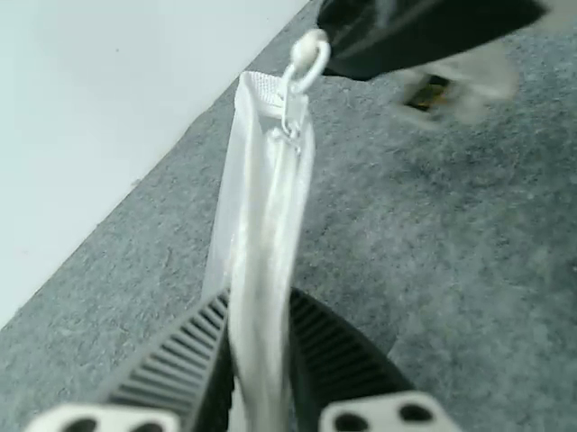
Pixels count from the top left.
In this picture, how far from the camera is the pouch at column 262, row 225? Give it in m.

0.123 m

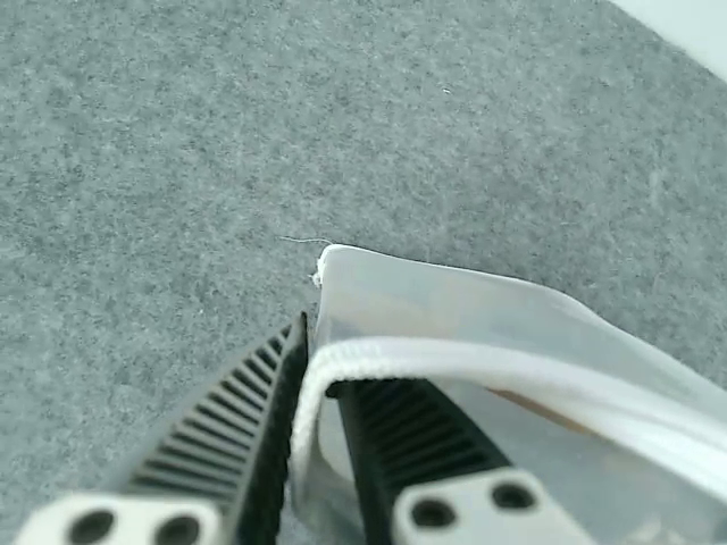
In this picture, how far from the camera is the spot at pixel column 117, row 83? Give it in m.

0.317 m

